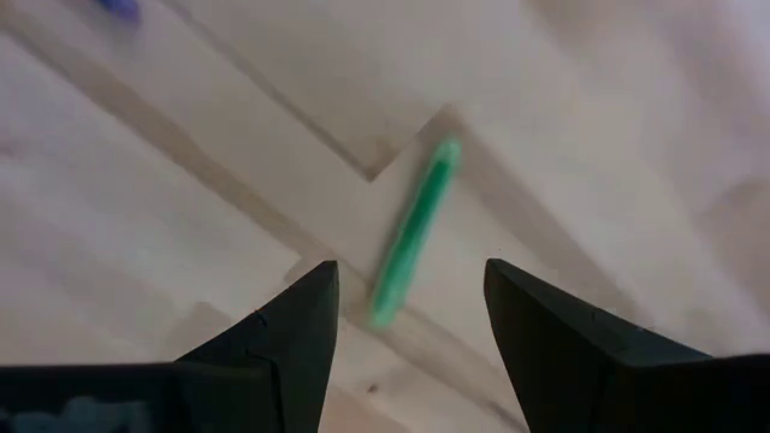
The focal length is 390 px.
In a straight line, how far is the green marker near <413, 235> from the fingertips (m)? 0.057
